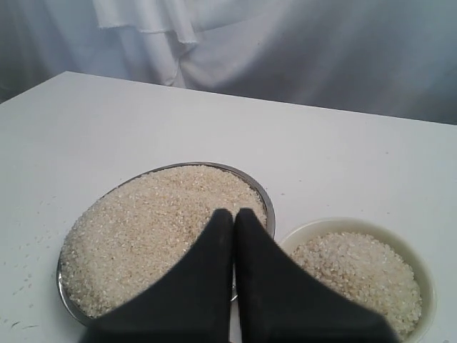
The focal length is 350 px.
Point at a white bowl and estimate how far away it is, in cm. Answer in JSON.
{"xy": [323, 226], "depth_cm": 33.3}
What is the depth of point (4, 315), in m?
0.38
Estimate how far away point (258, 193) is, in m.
0.41
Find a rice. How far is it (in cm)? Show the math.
Pixel: (137, 231)
Opposite edges: (62, 278), (239, 178)
Apparent span = sqrt((239 - 62)^2 + (278 - 178)^2) = 203 px
Real span ≈ 21.6 cm
Depth = focal length * real span / apparent span = 350 * 21.6 / 203 = 37.2 cm
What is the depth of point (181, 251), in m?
0.38
